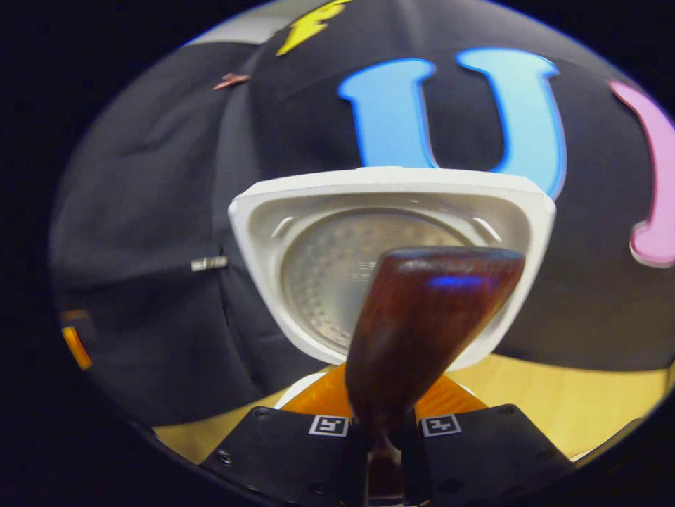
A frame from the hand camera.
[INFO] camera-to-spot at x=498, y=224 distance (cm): 12
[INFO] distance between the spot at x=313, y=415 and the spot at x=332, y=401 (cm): 2
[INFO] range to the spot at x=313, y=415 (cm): 7
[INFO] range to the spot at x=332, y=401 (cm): 9
